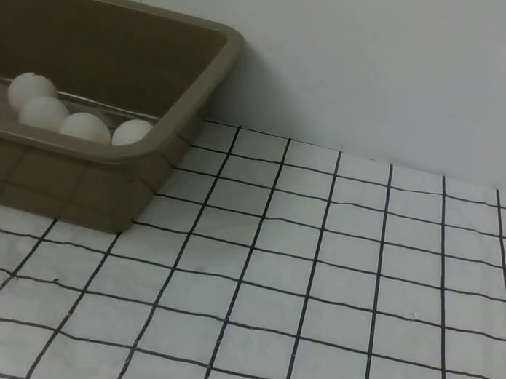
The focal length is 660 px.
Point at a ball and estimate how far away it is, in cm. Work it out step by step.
Pixel: (29, 86)
Edge pixels: (8, 98), (49, 81)
Apparent size = √((49 − 8)² + (98 − 81)²) = 44 px
Real size ≈ 3.7 cm
Depth = focal length × real size / apparent size = 660 × 3.7 / 44 = 55.5 cm
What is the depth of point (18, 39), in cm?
58.5
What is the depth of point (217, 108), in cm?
61.0
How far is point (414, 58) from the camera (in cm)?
53.5
